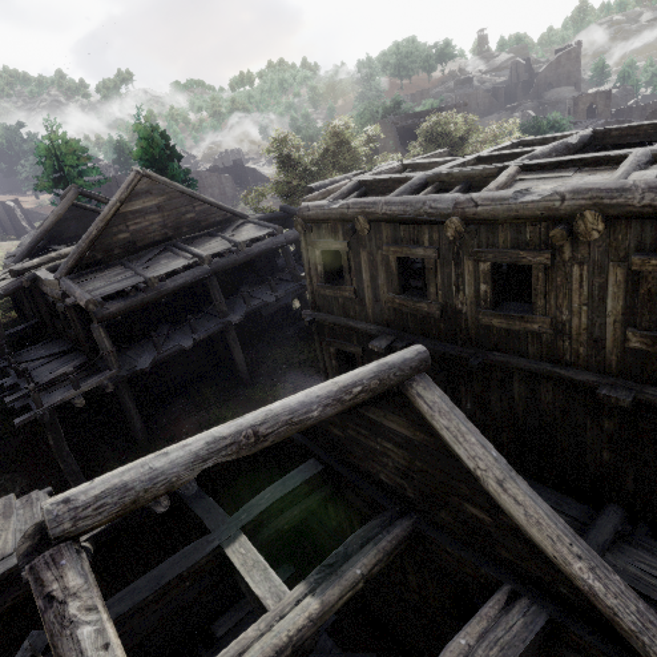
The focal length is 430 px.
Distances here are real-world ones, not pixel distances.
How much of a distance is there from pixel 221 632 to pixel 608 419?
9874 millimetres

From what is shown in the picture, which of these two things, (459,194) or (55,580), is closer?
(55,580)

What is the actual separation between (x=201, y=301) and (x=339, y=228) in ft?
34.4

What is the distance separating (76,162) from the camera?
3702 centimetres

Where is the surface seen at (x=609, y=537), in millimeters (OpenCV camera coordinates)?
(4220, 3132, 6639)

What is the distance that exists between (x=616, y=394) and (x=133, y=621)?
8072 mm

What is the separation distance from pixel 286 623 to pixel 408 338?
5701 mm

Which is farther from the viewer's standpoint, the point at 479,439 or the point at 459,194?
the point at 459,194

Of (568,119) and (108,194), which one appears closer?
(568,119)

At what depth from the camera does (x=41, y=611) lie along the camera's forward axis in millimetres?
3617

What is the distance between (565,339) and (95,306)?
1359 cm

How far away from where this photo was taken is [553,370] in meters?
7.33

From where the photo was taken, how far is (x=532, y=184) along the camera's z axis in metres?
7.96

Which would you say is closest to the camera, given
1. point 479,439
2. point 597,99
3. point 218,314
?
point 479,439

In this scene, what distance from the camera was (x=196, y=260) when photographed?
645 inches

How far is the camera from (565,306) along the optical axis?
6.85 metres

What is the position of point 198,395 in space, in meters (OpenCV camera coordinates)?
(-5.42, 2.77, 17.74)

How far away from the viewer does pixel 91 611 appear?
3.68 m

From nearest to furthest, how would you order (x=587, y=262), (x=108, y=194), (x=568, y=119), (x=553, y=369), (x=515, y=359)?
1. (x=587, y=262)
2. (x=553, y=369)
3. (x=515, y=359)
4. (x=568, y=119)
5. (x=108, y=194)

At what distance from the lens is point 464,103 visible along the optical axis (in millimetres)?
37683

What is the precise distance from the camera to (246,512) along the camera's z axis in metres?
7.77

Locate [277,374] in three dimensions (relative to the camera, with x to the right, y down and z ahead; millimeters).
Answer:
(-2266, 1977, 18728)

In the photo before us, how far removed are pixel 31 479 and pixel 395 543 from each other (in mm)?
14348
